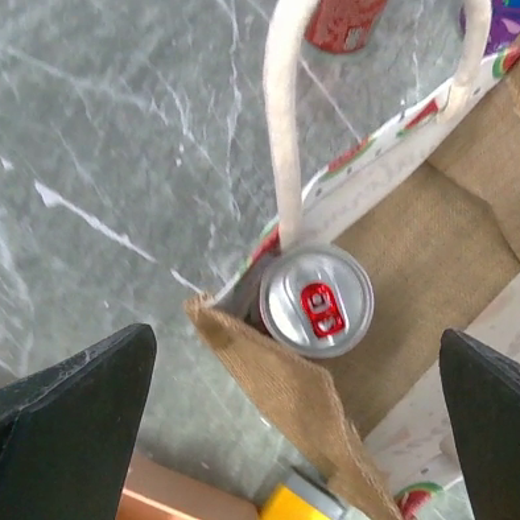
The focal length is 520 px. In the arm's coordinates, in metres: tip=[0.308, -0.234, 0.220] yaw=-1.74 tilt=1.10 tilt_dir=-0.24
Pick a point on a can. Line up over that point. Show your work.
Can: at (316, 300)
Where the gripper would land: (287, 354)
Error right in the picture: about 0.013 m
Error up in the picture: about 0.025 m
Picture right, in the arm's axes = (cos(yaw), sin(yaw)) = (cos(-1.74), sin(-1.74)) = (-0.168, -0.986)
Picture up, in the arm's axes = (-sin(yaw), cos(yaw)) = (0.986, -0.168)
Move = error right * picture right + error up * picture up = 0.013 * (-0.168, -0.986) + 0.025 * (0.986, -0.168) = (0.022, -0.017) m
New position = tip + move = (0.308, -0.234) + (0.022, -0.017) = (0.330, -0.251) m
Distance to move = sqrt(0.022^2 + (-0.017)^2) = 0.028 m
Already lined up (within 0.02 m)? 0.028 >= 0.02, so no
